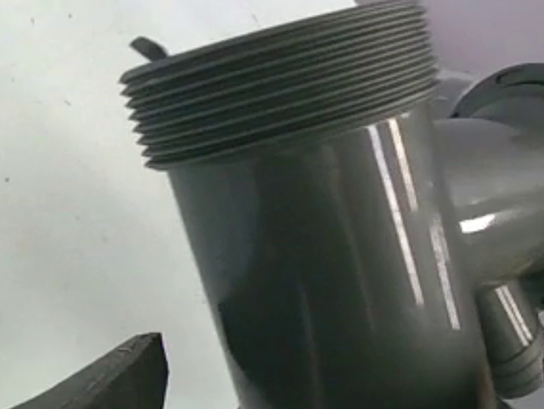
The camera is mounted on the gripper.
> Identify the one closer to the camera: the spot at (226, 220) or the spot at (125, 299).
I'd say the spot at (226, 220).
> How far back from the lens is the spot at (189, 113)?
About 13.0 centimeters from the camera.
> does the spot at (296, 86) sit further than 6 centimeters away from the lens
yes
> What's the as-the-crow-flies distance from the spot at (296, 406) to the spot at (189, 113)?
About 5.4 centimeters, straight-line.
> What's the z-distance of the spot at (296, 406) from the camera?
Somewhere near 13.1 centimeters.
